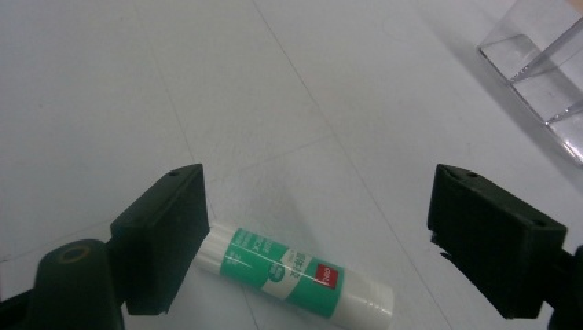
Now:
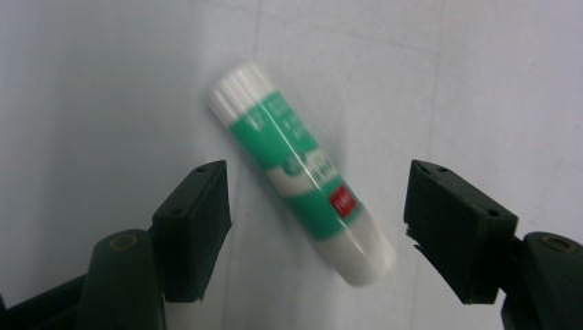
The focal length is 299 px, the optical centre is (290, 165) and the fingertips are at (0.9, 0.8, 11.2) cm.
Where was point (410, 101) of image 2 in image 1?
[336, 174]
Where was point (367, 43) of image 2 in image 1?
[284, 157]
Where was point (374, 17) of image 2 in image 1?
[278, 139]
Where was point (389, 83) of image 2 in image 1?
[315, 172]
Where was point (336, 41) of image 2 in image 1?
[263, 170]
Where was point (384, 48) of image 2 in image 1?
[297, 154]
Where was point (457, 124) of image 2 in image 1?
[379, 168]
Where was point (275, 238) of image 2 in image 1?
out of view
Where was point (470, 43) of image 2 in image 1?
[350, 115]
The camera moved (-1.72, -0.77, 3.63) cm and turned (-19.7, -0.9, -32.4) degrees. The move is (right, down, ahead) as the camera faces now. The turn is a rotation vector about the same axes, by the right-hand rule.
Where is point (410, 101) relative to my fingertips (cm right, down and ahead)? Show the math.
Match in image 1: (336, 174)
Lens distortion: small
Without the rotation = (336, 174) rotated by (19.7, 0.9, 32.4) degrees = (359, 100)
Disparity in x = 359 - 410 = -51 px
Pixels from centre = 359 - 290 = 69 px
Depth = (focal length * move right - pixels from centre * move ahead) / disparity = (299 * (-1.72) - 69 * 3.63) / (-51) = (-514.28 - 250.47) / (-51) = -764.75 / (-51) = 15.0 cm
Right of the camera = (x - centre x) * depth / focal length = (410 - 290) * 15.0 / 299 = 6.0 cm
Down from the camera = (y - centre y) * depth / focal length = (101 - 165) * 15.0 / 299 = -3.2 cm
Offset = (right, down, depth) - fingertips = (6.0, -3.2, 15.0) - (0.9, 0.8, 11.2) = (5.1, -4.0, 3.8) cm
Between the fingers? no
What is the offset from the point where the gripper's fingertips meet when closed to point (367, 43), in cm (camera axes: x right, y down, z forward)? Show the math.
Match in image 1: (284, 157)
Lens distortion: small
Without the rotation = (284, 157) rotated by (19.7, 0.9, 32.4) degrees = (324, 54)
Disparity in x = 324 - 367 = -43 px
Pixels from centre = 324 - 290 = 34 px
Depth = (focal length * move right - pixels from centre * move ahead) / disparity = (299 * (-1.72) - 34 * 3.63) / (-43) = (-514.28 - 123.42) / (-43) = -637.7 / (-43) = 14.8 cm
Right of the camera = (x - centre x) * depth / focal length = (367 - 290) * 14.8 / 299 = 3.8 cm
Down from the camera = (y - centre y) * depth / focal length = (43 - 165) * 14.8 / 299 = -6.0 cm
Offset = (right, down, depth) - fingertips = (3.8, -6.0, 14.8) - (0.9, 0.8, 11.2) = (2.9, -6.8, 3.6) cm
Between the fingers? no
